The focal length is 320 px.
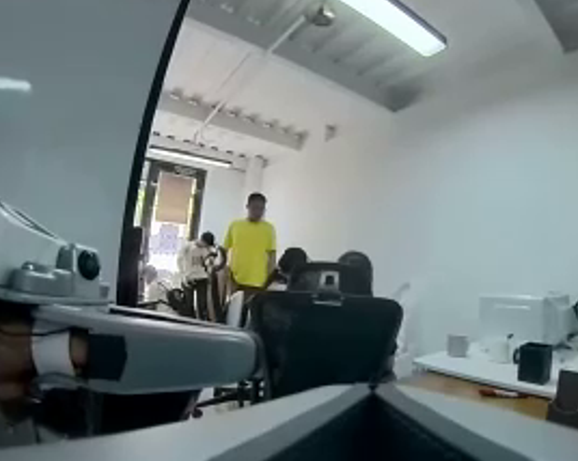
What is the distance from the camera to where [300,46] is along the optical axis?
8.401 feet

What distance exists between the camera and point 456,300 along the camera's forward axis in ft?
7.304

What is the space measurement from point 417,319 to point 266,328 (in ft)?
6.108

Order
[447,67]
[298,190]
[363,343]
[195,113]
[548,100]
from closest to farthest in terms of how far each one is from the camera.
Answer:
[363,343] < [548,100] < [447,67] < [195,113] < [298,190]

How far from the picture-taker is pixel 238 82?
3.327 m

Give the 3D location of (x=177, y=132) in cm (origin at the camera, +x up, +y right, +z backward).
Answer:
(146.2, -172.6, -494.6)

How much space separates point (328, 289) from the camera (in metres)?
1.026

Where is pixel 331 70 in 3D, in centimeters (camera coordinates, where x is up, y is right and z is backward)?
(142.8, 32.3, -270.4)

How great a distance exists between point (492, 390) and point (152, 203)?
533.3 cm

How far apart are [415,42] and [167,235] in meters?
4.674

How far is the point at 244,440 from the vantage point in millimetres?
77

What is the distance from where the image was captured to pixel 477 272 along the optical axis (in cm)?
209.5

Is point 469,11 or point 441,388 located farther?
point 469,11

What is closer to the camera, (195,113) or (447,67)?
(447,67)

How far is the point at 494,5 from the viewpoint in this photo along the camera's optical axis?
161.1cm

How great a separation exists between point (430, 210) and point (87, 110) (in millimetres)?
2503

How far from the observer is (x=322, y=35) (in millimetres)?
2406

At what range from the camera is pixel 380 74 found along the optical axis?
109.56 inches

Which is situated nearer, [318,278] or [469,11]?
[318,278]

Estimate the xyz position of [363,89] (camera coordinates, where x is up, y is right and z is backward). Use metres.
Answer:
(1.346, 0.659, -2.872)

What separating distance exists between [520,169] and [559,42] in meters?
0.970

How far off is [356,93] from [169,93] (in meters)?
2.259

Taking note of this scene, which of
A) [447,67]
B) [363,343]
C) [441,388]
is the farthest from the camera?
[447,67]
